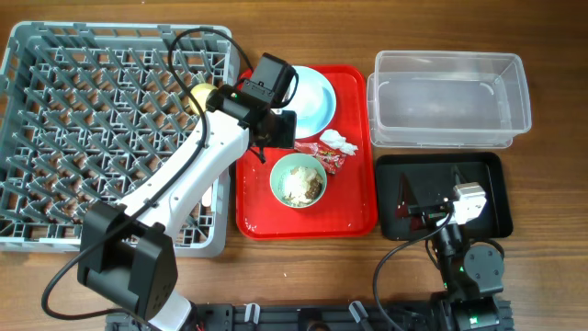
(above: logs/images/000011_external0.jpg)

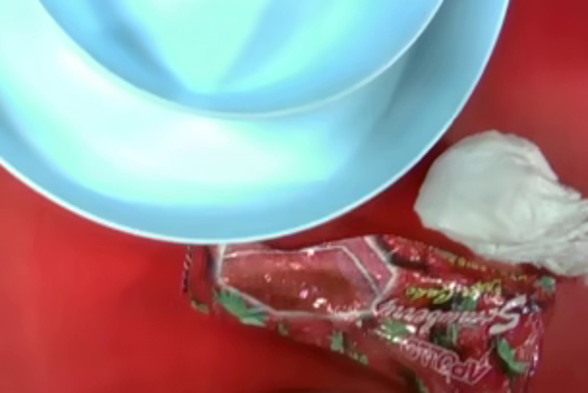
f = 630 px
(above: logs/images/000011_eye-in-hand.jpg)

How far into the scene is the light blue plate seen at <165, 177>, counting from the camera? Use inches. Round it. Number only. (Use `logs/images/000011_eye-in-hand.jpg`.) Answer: 8
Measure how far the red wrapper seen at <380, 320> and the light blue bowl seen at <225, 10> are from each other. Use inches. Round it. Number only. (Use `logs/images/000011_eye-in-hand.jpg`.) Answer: 4
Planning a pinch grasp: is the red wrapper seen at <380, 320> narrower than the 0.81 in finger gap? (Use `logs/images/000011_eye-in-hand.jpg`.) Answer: Nope.
